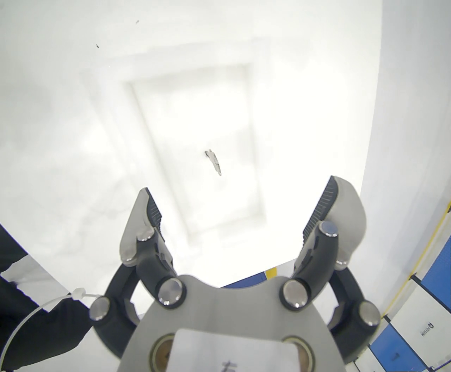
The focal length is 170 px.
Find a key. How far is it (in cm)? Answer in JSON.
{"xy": [213, 162], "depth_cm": 23.1}
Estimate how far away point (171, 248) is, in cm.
29.2
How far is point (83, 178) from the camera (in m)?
0.21
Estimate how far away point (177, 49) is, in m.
0.18
